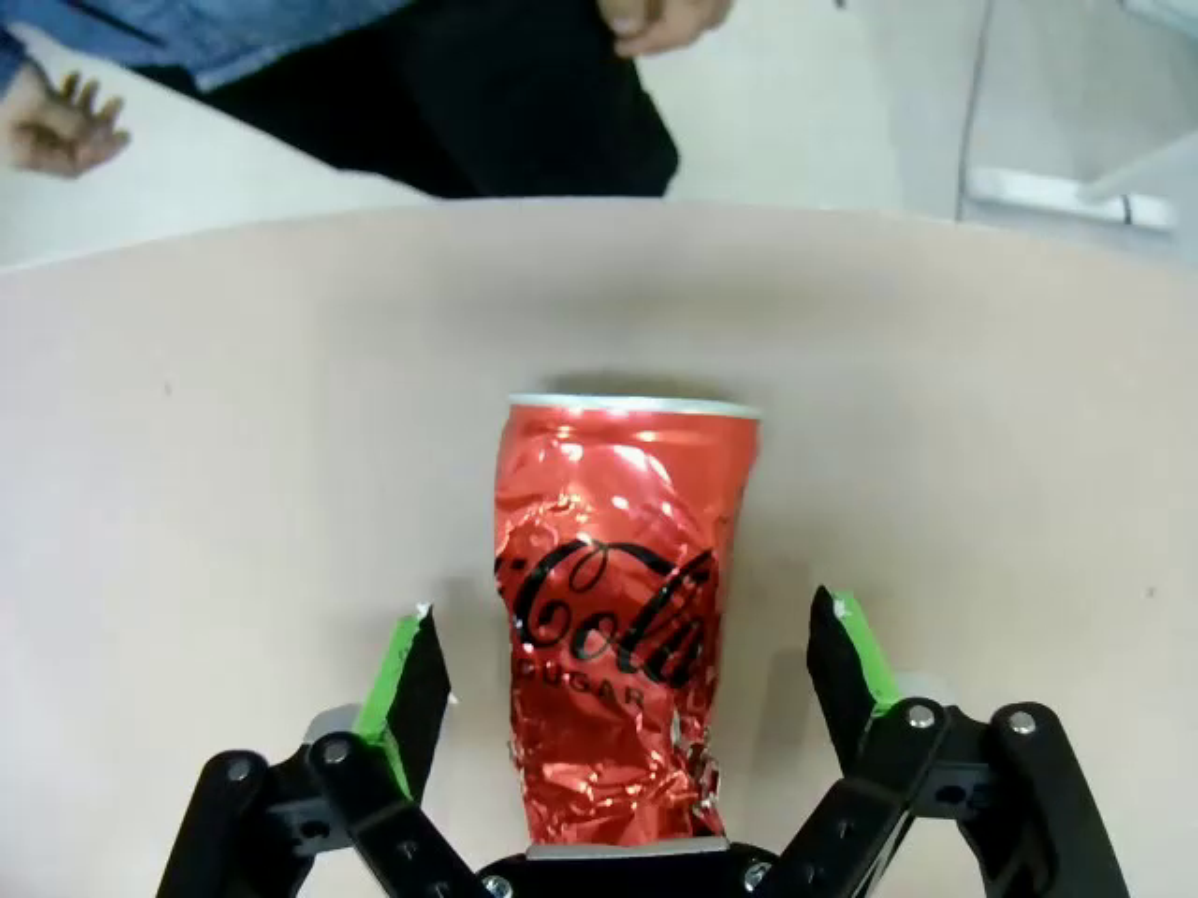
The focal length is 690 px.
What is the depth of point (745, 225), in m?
0.158
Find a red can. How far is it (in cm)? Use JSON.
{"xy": [618, 487], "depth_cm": 11.7}
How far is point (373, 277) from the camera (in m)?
0.166
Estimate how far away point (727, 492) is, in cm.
12.0
